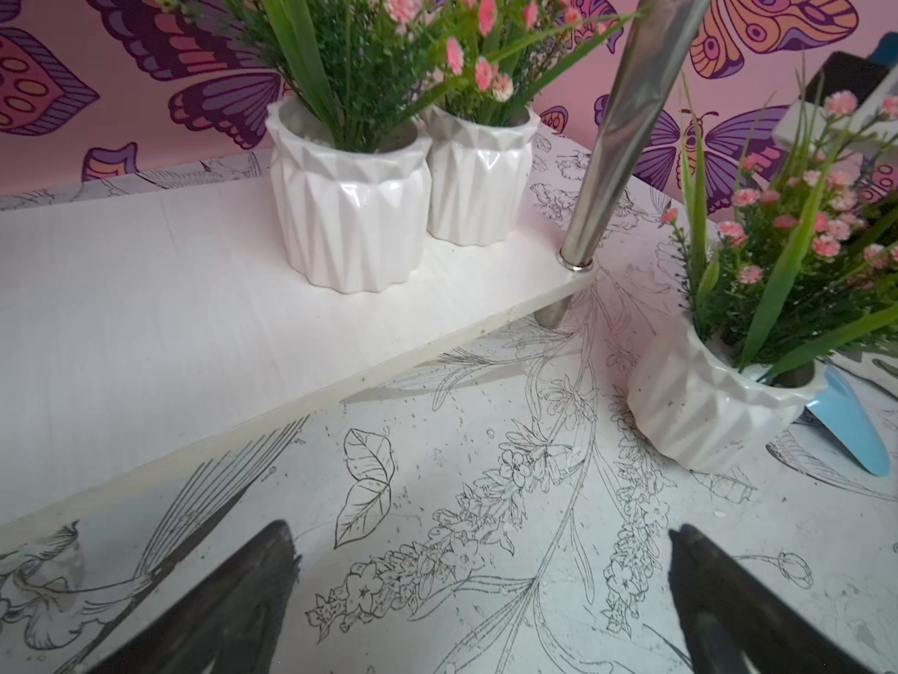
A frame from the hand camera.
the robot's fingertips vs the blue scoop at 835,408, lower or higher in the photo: Lower.
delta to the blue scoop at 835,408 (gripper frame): Right: 293mm, then down: 109mm, then forward: 190mm.
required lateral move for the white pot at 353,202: Left.
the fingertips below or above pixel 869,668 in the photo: Above.
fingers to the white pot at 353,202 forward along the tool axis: 138mm.
